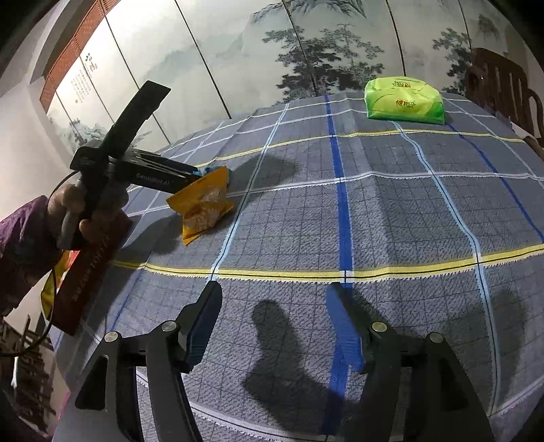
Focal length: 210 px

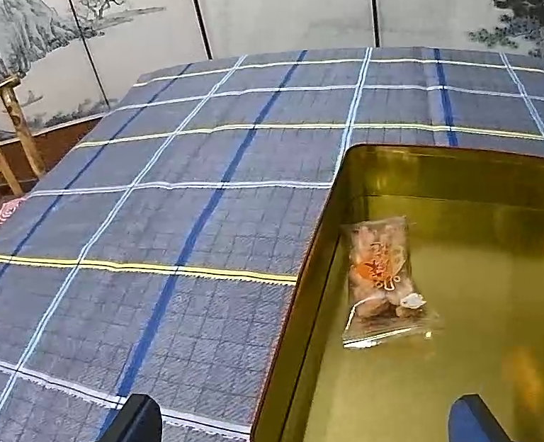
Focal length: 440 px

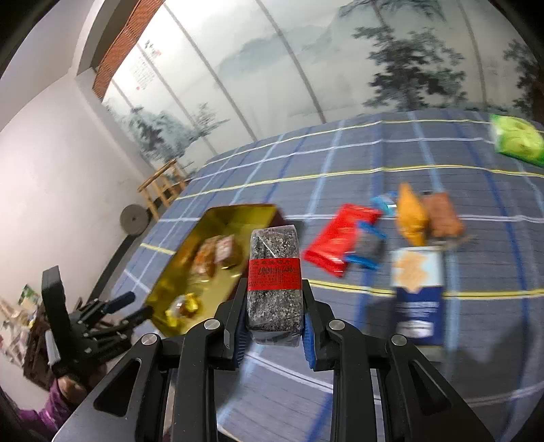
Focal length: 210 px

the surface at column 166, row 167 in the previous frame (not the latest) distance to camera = 44.8 centimetres
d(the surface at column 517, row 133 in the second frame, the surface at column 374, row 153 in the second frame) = 19.3 centimetres
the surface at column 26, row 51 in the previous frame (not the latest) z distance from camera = 140.3 centimetres
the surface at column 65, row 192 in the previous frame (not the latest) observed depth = 46.5 centimetres
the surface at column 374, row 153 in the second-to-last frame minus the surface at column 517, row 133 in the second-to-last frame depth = -7.8 centimetres
